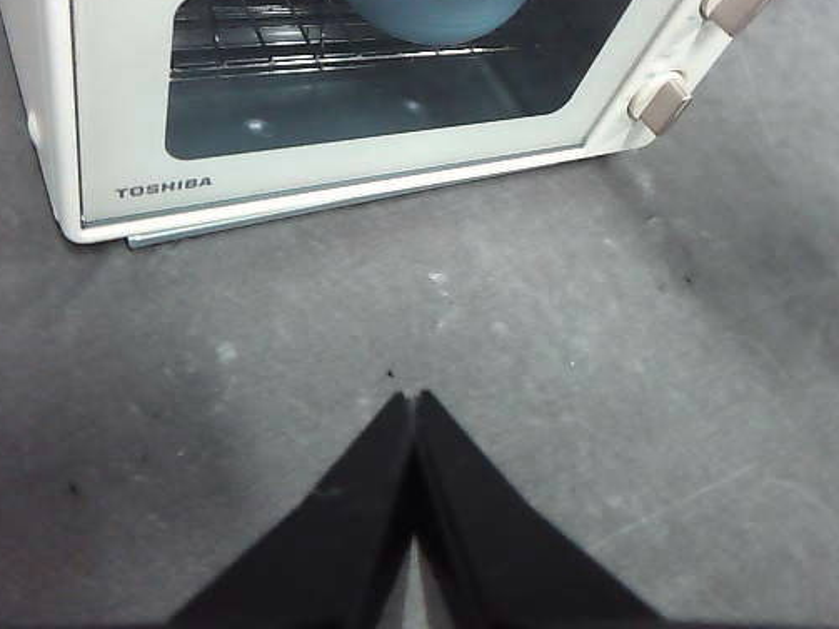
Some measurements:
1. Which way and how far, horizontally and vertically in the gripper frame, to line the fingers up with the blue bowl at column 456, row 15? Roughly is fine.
0.02 meters to the right, then 0.04 meters up
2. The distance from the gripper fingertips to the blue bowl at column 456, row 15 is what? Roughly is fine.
0.26 meters
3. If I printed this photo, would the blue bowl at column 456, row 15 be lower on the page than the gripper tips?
no
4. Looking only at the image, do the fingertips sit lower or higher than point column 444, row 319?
lower
